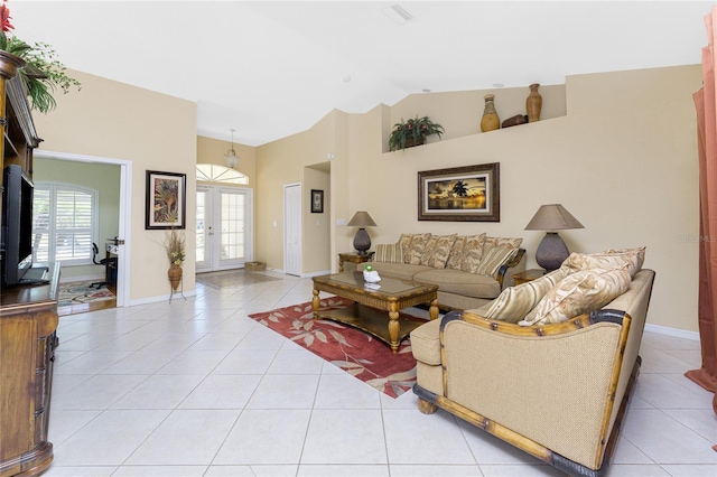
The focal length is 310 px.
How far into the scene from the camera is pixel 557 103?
4027 millimetres

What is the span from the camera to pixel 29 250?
2422mm

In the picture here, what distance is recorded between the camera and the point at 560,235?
3803 millimetres

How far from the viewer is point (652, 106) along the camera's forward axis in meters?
3.19

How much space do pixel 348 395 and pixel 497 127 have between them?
3.99 m

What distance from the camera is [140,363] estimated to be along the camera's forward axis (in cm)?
257

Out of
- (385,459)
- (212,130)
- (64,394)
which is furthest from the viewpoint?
(212,130)

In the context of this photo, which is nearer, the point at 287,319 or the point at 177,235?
the point at 287,319

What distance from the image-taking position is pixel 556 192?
379 centimetres

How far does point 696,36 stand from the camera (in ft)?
8.95

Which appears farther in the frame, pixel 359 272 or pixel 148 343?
pixel 359 272

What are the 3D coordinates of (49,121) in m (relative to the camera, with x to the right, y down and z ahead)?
(-3.60, -1.37, 3.67)

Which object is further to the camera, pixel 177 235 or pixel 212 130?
pixel 212 130

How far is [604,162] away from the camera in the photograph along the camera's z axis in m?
3.46

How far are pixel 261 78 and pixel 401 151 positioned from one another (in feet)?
8.00

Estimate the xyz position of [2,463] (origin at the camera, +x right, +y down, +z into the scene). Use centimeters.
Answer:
(-153, 96, 135)

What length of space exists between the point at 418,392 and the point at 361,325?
1443 mm

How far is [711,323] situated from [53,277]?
4.85 meters

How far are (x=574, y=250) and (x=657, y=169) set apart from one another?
43.3 inches

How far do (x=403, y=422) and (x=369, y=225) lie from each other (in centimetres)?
391

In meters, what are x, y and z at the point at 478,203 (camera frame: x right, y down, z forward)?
(1.72, -0.50, 4.49)

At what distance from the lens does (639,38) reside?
2885mm

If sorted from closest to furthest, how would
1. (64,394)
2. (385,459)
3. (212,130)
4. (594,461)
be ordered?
(594,461), (385,459), (64,394), (212,130)
